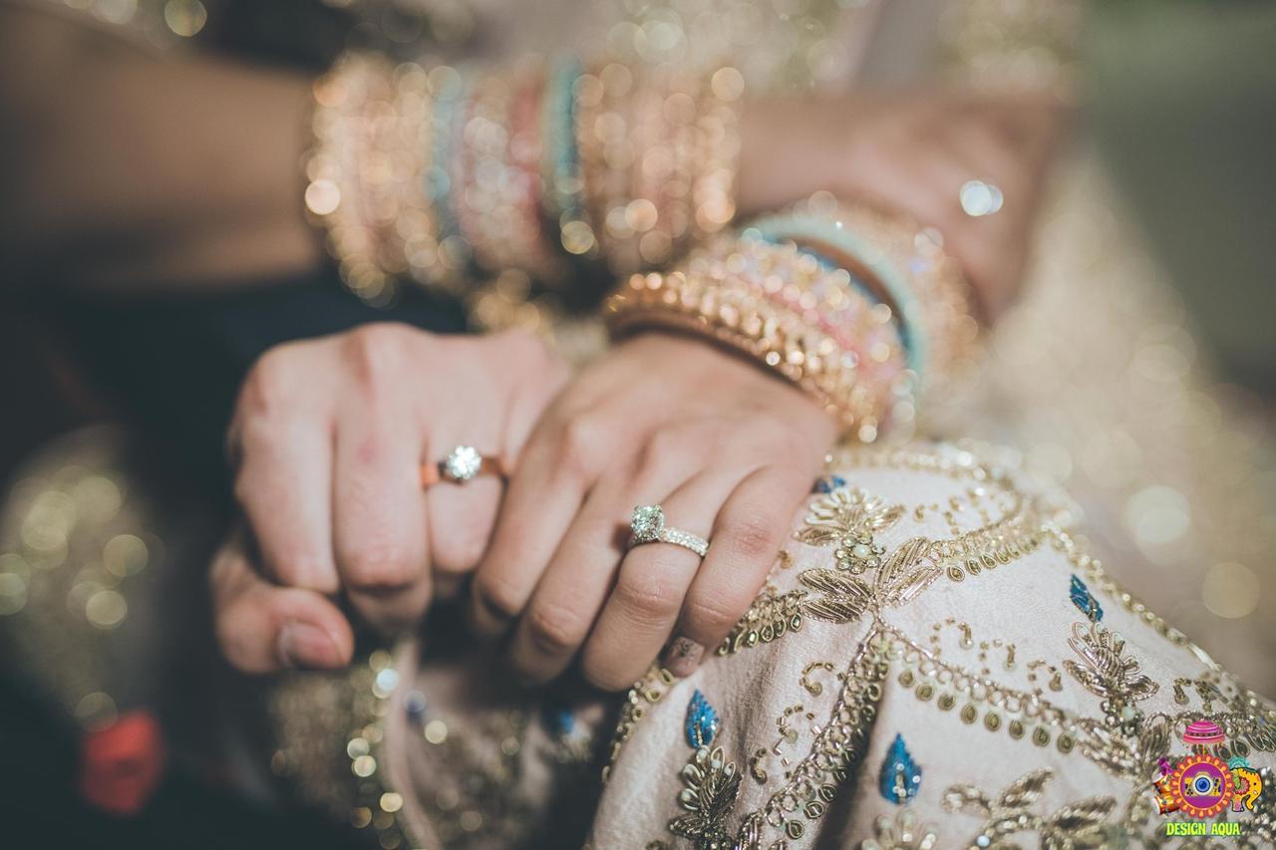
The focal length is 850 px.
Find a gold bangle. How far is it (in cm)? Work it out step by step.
Pixel: (776, 324)
Opposite edges: (633, 276), (911, 383)
Apparent size = √((911 - 633)² + (383 - 276)²) = 298 px
Real size ≈ 6.6 cm
Distance from the camera = focal length · real size / apparent size = 850 · 6.6 / 298 = 18.8 cm
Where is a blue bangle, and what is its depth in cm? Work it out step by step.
Pixel: (869, 260)
Opposite edges: (787, 213), (928, 353)
Apparent size = √((928 - 787)² + (353 - 213)²) = 199 px
Real size ≈ 5.2 cm
Distance from the camera = focal length · real size / apparent size = 850 · 5.2 / 199 = 22.2 cm
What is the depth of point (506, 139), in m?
0.244
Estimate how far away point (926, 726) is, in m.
0.128
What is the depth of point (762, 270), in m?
0.196
